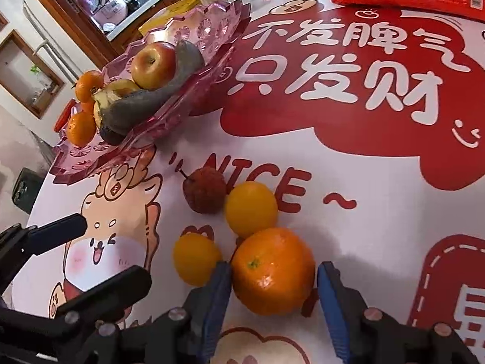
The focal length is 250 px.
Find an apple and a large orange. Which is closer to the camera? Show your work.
Apple: pixel (154, 64), depth ≈ 22.4 cm
Large orange: pixel (273, 265), depth ≈ 10.9 cm
Comparison: 10.9 < 22.4
Closer to the camera: large orange
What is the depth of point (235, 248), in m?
0.16
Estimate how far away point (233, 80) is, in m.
0.24
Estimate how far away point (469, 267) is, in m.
0.11
